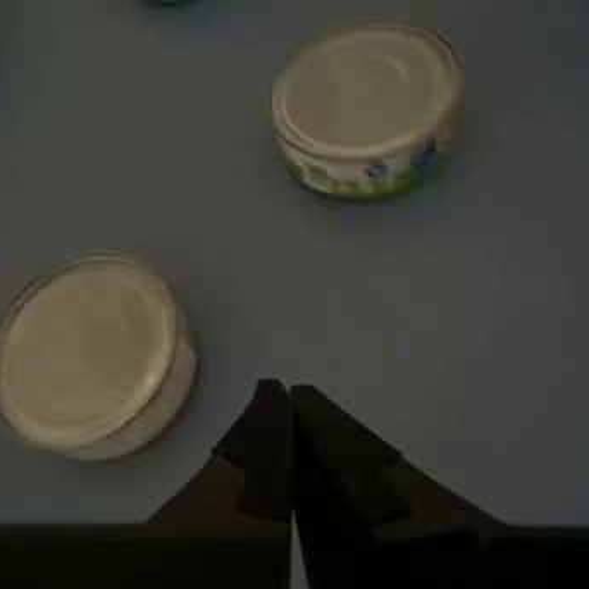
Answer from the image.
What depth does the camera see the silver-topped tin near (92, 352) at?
22.6 centimetres.
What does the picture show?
A dim view of two short cans on a plain grey surface, with a dark gripper at the bottom edge and a sliver of something teal at the top.
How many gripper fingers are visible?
Two fingers
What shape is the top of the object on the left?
Round
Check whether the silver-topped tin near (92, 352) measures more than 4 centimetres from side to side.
yes
